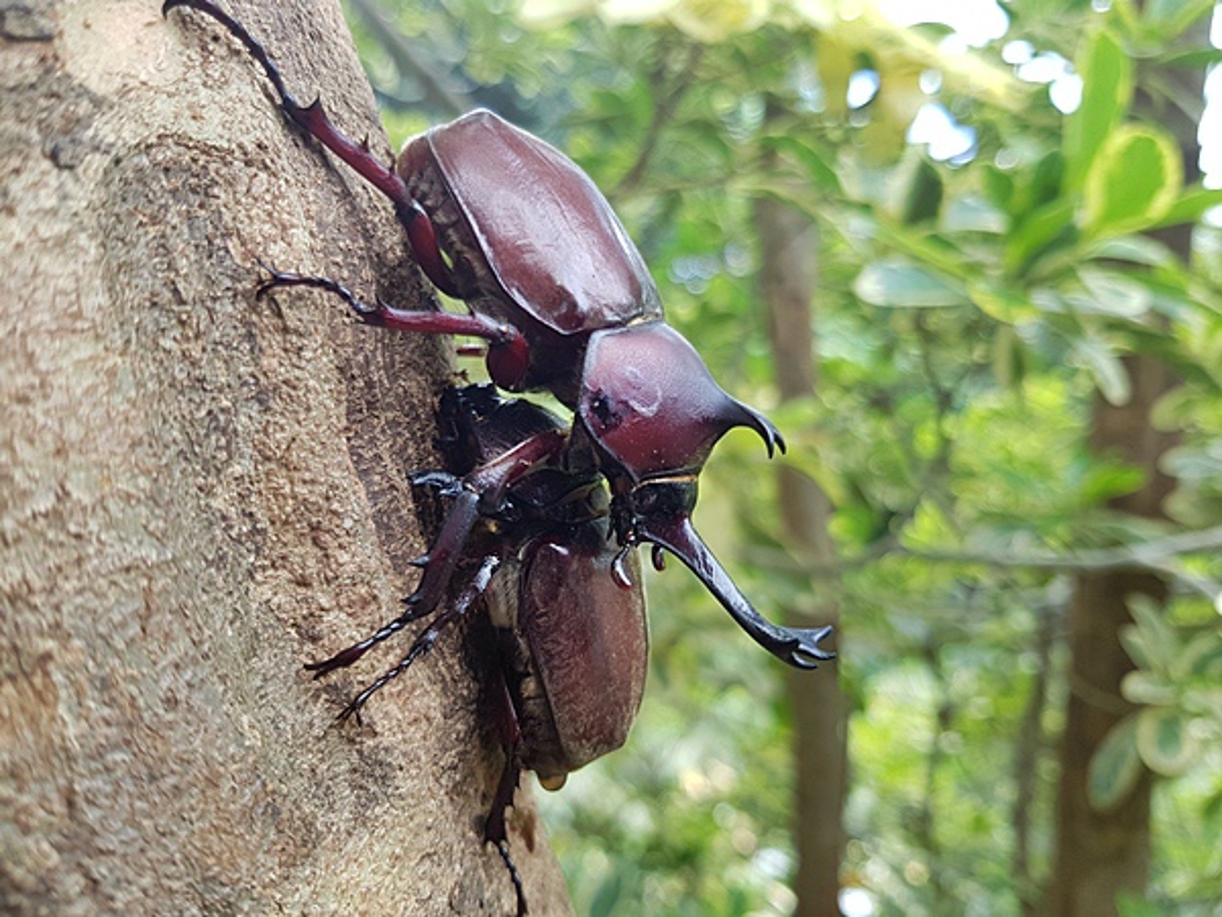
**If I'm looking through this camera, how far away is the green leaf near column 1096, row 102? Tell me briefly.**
The green leaf near column 1096, row 102 has a depth from the camera of 49.1 centimeters.

